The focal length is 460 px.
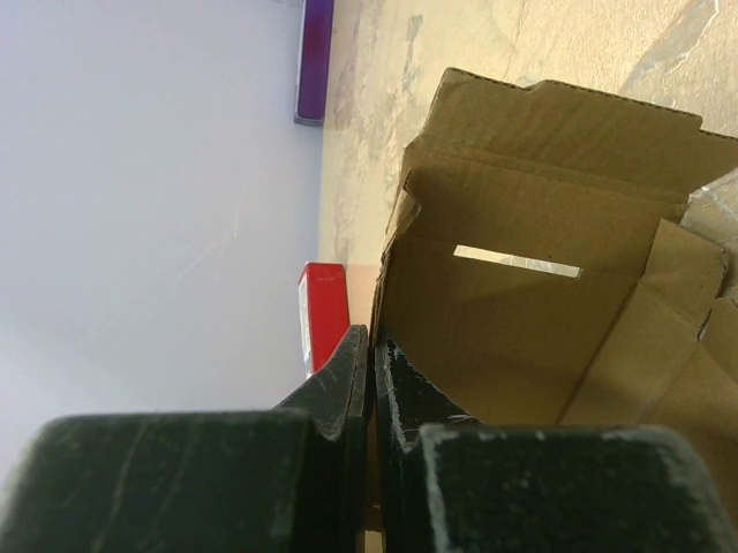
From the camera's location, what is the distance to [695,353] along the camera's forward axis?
0.122 m

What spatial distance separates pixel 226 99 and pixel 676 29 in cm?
64.8

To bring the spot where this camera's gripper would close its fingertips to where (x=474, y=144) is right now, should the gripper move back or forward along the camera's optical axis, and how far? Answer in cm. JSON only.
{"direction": "back", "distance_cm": 3.5}

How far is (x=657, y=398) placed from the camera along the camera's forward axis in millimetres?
132

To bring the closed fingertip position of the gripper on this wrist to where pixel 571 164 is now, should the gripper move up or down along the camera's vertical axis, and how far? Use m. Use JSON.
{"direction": "up", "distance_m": 0.049}

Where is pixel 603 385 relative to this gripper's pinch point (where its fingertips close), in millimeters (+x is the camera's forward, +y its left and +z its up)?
(0, -76, -16)

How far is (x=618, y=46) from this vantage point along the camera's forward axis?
0.151 meters

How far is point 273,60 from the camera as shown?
0.685 metres

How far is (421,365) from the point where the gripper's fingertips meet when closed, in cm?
1.8

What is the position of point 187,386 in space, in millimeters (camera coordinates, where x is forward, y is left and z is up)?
(644, 272, -147)

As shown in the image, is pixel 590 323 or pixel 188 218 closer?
pixel 590 323

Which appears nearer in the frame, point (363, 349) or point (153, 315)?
point (363, 349)

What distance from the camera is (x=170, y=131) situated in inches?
25.27

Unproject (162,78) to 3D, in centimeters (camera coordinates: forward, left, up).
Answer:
(64.0, 30.8, 29.2)

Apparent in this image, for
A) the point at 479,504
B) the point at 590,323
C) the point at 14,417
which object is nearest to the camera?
the point at 479,504

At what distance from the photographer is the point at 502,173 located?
4.70 inches

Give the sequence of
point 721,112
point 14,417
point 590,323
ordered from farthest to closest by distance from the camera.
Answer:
point 14,417, point 590,323, point 721,112

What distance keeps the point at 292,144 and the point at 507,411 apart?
0.617 metres

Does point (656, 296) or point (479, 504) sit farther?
point (656, 296)

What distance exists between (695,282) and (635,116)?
0.049 metres

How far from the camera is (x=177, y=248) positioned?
643mm

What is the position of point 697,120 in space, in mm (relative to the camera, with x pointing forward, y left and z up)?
(107, -76, 39)

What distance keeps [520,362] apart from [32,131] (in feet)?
2.320

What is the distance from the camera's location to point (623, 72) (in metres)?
0.149

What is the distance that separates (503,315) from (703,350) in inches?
2.12

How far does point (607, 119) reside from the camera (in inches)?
4.25

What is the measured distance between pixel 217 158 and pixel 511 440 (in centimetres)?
70.1
